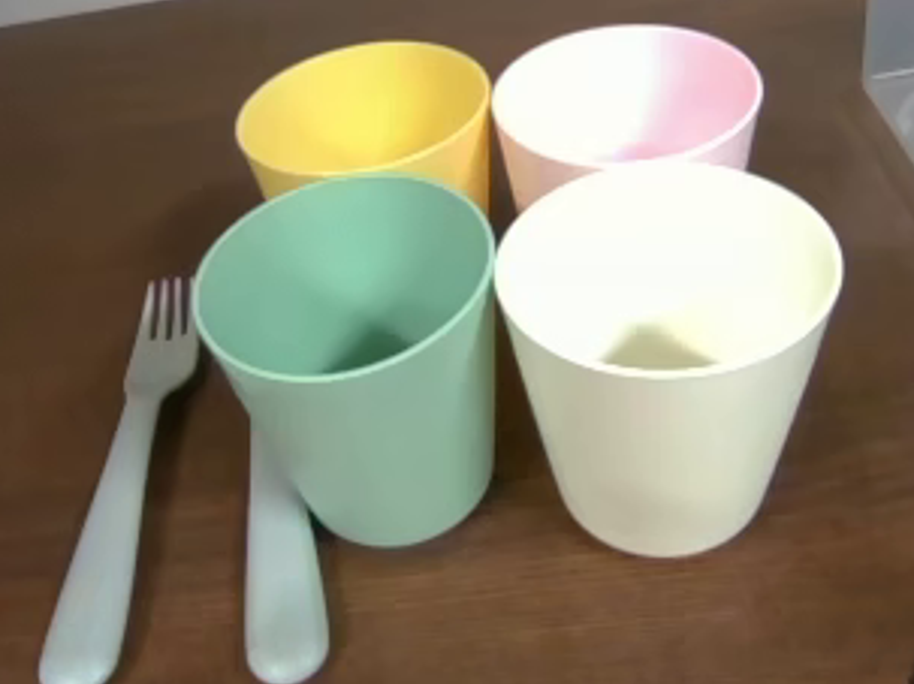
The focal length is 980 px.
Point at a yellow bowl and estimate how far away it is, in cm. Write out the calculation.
Pixel: (378, 106)
Edge pixels: (240, 113), (487, 130)
Size in pixels = √((487 - 240)² + (130 - 113)²) = 248 px
Actual size ≈ 7.9 cm
Depth = focal length × actual size / size in pixels = 980 × 7.9 / 248 = 31.2 cm
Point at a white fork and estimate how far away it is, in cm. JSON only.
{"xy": [92, 607], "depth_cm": 27.2}
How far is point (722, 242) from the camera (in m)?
0.25
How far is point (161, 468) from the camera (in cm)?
31.7
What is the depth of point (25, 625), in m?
0.28
